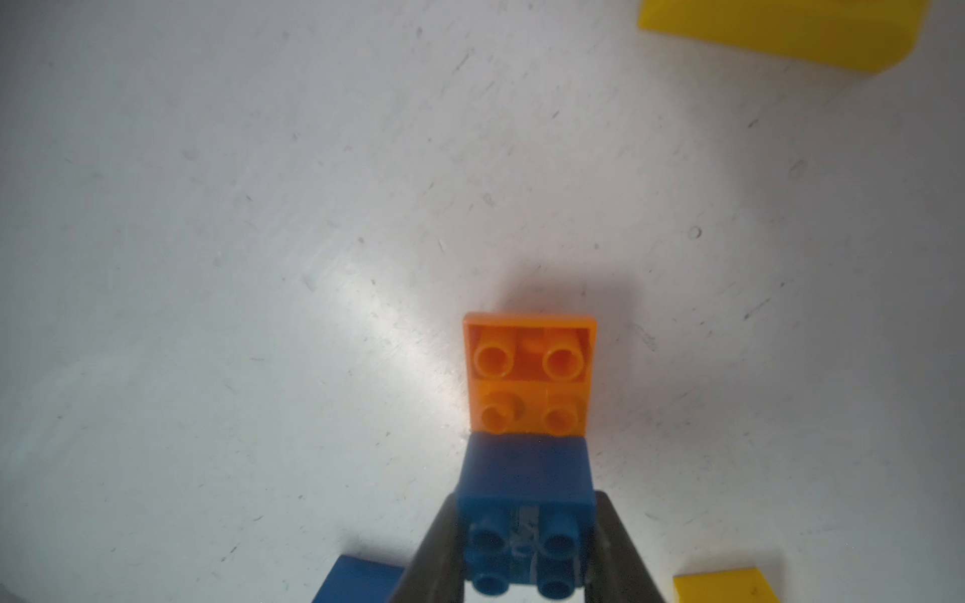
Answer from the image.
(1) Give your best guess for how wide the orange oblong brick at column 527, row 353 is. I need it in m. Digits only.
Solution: 0.031
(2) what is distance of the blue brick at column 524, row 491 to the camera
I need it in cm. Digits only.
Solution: 7.7
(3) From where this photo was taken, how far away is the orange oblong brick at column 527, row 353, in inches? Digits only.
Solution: 3.4
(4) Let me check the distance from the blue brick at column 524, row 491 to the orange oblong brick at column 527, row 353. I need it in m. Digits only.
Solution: 0.030
